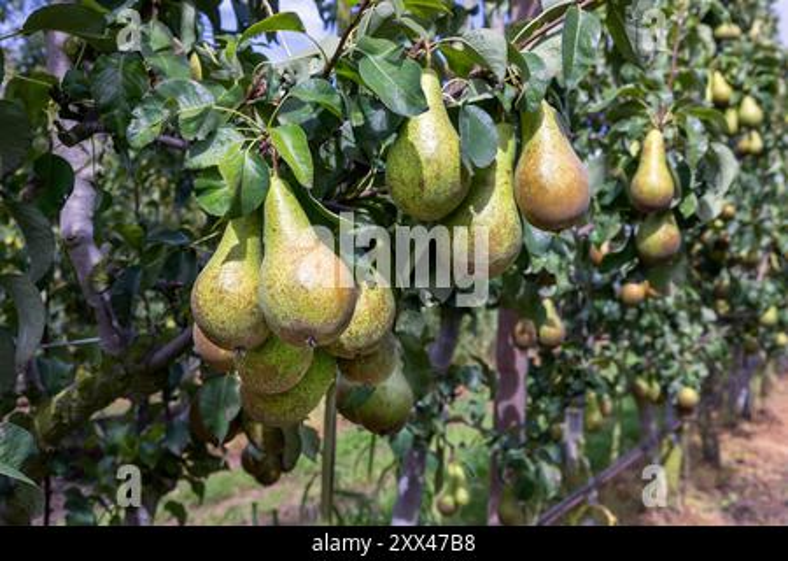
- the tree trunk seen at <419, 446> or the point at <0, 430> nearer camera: the point at <0, 430>
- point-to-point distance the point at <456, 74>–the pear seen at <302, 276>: 26cm
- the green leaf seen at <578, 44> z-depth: 95cm
